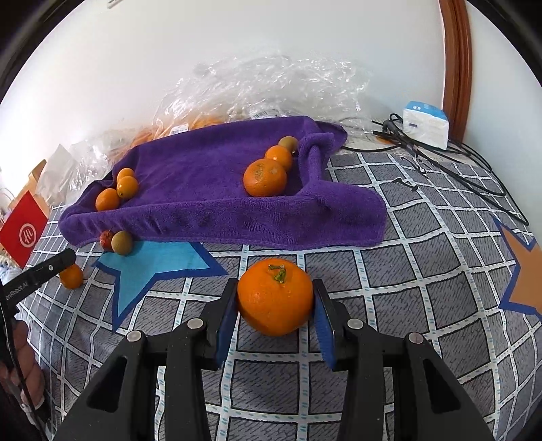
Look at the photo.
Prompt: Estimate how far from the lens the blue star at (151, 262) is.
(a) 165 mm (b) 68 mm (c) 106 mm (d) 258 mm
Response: (a) 165 mm

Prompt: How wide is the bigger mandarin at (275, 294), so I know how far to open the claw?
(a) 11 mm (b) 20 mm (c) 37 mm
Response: (c) 37 mm

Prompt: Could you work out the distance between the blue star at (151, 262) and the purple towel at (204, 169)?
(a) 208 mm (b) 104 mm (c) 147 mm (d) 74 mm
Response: (c) 147 mm

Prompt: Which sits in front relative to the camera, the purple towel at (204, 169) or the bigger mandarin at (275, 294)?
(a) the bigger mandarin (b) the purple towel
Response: (a) the bigger mandarin

